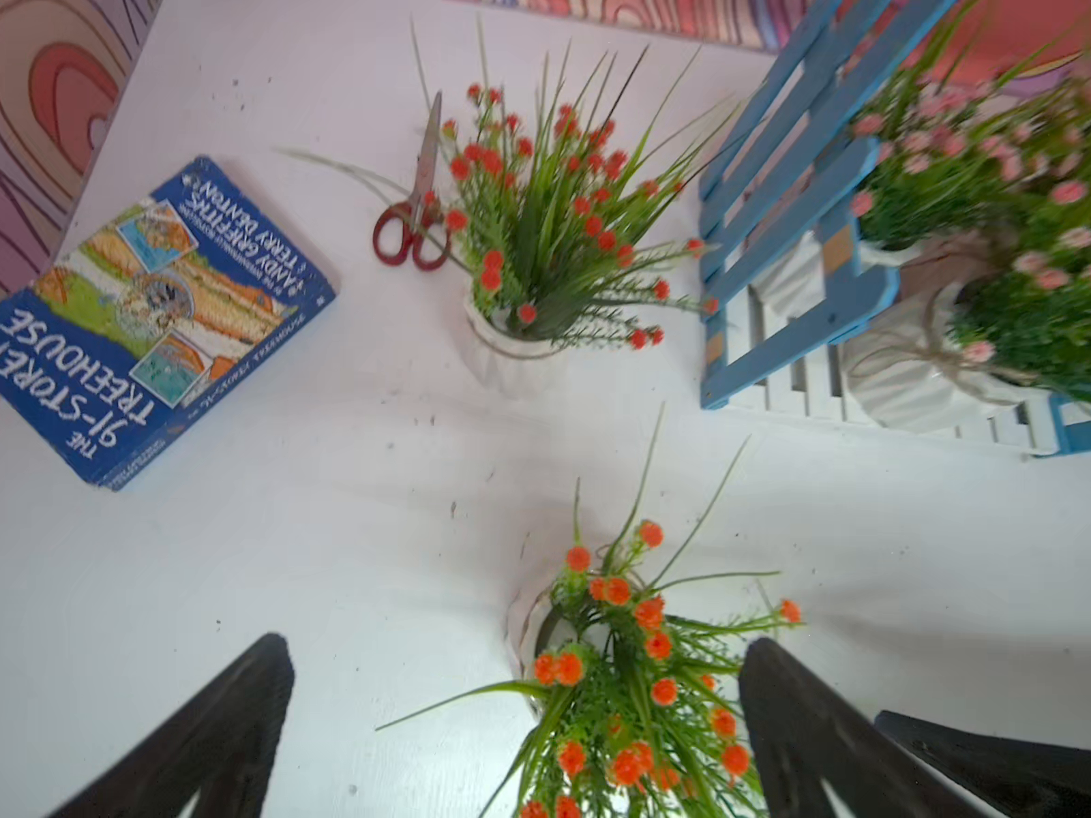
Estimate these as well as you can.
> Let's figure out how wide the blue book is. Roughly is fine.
0.14 m
